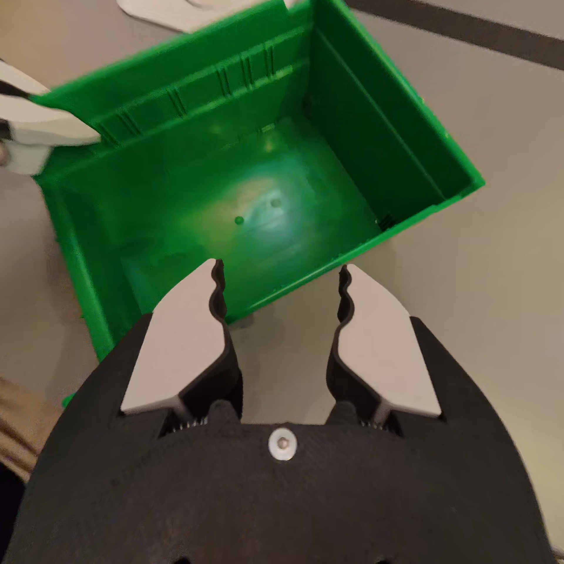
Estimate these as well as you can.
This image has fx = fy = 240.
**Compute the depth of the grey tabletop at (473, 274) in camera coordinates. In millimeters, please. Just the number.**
238

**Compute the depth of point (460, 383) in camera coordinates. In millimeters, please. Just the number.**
66

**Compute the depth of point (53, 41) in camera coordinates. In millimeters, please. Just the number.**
318

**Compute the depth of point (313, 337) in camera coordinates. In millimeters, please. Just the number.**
231

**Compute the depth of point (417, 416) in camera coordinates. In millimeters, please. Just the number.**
59

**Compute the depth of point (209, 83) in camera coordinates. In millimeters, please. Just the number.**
209

